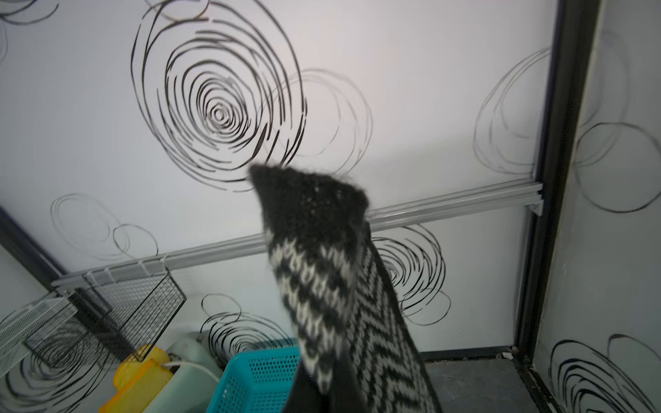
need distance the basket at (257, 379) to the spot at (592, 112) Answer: roughly 35.0in
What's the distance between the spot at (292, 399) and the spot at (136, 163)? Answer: roughly 23.8in
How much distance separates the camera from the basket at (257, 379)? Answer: roughly 26.3in
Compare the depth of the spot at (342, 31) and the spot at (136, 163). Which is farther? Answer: the spot at (136, 163)
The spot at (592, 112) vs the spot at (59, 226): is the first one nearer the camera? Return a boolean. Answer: true
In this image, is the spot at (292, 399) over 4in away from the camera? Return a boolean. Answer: false
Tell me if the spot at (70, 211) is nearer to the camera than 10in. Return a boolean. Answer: false
